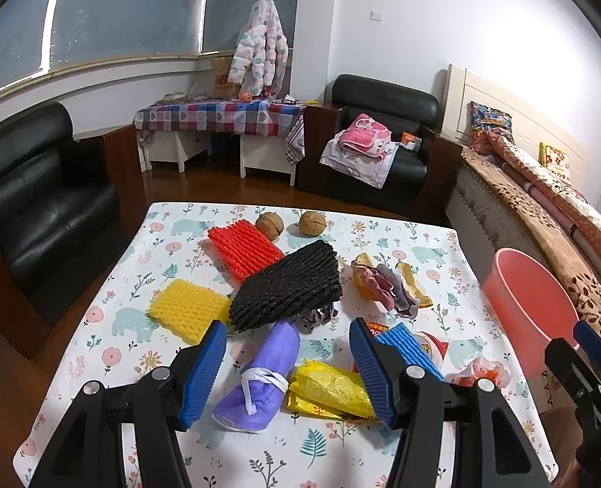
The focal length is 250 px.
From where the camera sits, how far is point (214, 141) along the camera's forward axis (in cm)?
198.4

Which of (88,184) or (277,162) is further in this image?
(277,162)

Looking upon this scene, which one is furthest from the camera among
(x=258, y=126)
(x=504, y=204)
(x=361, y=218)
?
(x=258, y=126)

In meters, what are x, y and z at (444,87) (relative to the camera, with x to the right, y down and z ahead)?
(1.138, -1.250, 1.482)

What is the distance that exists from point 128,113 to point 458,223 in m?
2.282

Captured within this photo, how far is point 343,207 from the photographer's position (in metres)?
1.452

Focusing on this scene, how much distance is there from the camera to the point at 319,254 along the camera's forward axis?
231 millimetres

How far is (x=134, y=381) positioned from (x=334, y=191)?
56.59 inches

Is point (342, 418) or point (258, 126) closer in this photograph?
point (342, 418)

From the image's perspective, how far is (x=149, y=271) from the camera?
0.265 metres

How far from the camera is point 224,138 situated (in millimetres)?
1960

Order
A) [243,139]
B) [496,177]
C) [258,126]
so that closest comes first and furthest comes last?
1. [496,177]
2. [258,126]
3. [243,139]

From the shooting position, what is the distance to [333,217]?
0.384m

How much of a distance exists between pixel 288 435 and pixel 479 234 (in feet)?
3.706

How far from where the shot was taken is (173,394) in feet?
0.207

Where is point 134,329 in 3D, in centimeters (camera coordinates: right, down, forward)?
(-16.3, 8.2, 20.1)

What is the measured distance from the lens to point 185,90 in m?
1.869

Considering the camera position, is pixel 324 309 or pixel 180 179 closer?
pixel 324 309

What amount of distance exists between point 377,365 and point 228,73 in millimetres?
1867

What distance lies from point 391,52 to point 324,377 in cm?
215.3

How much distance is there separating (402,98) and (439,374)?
1872mm

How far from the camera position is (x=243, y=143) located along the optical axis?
1.525 meters

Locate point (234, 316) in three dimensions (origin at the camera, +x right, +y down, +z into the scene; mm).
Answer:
(-55, 60, 201)
